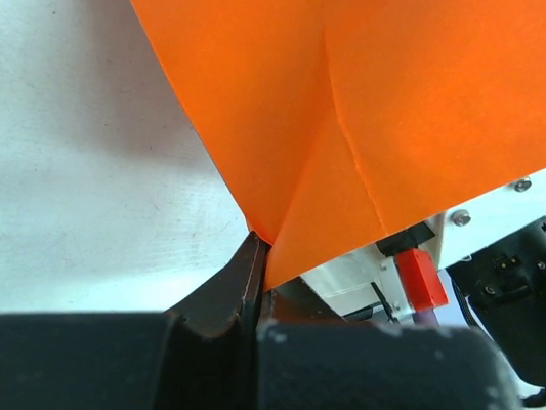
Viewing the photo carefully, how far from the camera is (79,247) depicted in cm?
27.1

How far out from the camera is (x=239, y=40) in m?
0.136

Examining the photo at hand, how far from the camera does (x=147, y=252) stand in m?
0.311

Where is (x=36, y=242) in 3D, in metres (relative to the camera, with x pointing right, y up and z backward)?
(-0.146, -0.023, -0.250)

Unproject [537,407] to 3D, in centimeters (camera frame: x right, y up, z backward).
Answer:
(14.5, -11.1, -21.9)

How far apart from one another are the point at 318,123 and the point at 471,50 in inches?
1.76

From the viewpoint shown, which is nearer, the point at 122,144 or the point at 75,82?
the point at 75,82

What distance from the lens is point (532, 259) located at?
0.604 ft

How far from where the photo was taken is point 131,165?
28.8cm

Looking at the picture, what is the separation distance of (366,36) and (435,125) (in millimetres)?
34

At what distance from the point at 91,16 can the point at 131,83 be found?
4.7 cm

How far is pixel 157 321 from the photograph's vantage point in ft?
0.113

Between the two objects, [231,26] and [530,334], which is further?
[530,334]

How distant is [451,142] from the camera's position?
10.0 cm

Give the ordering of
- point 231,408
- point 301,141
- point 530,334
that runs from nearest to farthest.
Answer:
point 231,408
point 301,141
point 530,334

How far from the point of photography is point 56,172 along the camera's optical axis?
0.826ft

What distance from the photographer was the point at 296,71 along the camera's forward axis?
5.04 inches

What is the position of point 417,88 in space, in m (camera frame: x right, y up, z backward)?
(0.038, 0.031, -0.104)

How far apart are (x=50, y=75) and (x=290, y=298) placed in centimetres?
22.7

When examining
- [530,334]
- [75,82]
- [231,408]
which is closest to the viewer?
[231,408]

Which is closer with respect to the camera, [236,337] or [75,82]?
[236,337]
